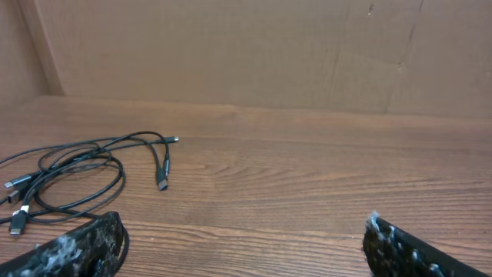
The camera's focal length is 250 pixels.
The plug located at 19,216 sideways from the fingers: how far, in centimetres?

Left 26.1 cm

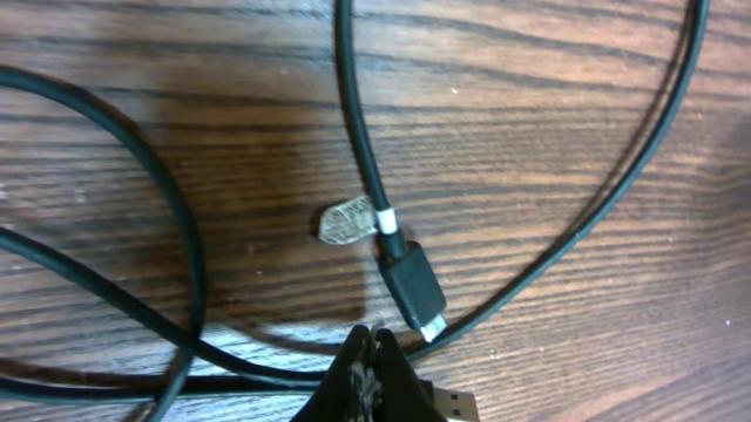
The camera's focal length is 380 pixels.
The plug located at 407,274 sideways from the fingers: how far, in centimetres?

Right 0.9 cm

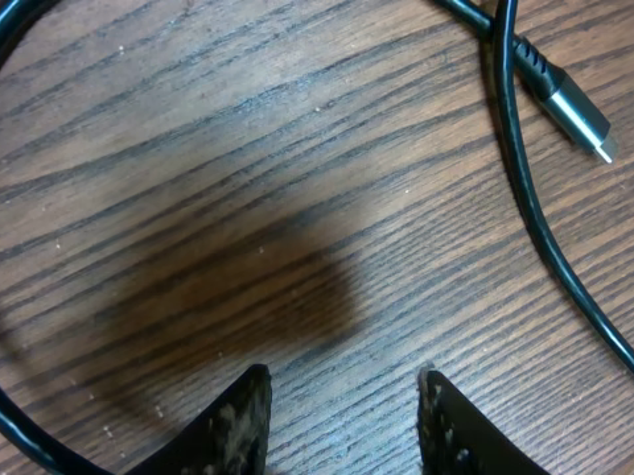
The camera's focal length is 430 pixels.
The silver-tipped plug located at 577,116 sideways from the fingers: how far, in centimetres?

Right 6.2 cm

